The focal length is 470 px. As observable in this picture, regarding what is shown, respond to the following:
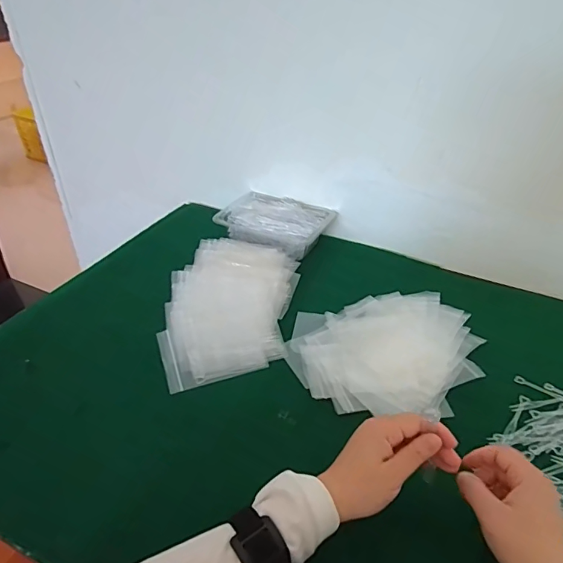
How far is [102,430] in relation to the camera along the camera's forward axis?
0.562 m

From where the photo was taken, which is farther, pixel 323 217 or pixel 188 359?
pixel 323 217

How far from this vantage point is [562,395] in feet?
1.770

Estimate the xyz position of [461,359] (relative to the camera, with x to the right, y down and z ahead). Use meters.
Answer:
(0.220, 0.095, 0.570)

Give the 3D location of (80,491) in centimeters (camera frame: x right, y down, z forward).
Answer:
(-21.9, 22.9, 52.1)

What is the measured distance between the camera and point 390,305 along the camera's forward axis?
64.2cm

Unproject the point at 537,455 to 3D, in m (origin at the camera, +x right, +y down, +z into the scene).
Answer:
(0.267, 0.181, 0.482)

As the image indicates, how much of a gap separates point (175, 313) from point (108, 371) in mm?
109

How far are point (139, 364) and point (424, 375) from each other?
0.356 m

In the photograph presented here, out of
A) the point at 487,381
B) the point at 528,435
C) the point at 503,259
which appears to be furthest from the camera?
the point at 503,259

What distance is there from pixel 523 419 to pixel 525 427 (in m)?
0.011

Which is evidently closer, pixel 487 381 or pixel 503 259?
pixel 487 381

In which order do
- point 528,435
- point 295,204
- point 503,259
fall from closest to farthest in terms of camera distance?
point 528,435
point 503,259
point 295,204

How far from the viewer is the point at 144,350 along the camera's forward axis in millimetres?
627

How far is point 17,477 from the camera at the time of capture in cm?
50.6

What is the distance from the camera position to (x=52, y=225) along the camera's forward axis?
2.006 metres

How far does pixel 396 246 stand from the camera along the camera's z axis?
2.600ft

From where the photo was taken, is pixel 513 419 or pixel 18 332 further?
pixel 18 332

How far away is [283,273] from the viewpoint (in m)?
0.673

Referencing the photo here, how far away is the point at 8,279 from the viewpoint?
6.345 ft

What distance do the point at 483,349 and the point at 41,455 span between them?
53.4 centimetres

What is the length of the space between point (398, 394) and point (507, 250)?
340 millimetres

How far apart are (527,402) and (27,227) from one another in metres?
1.950
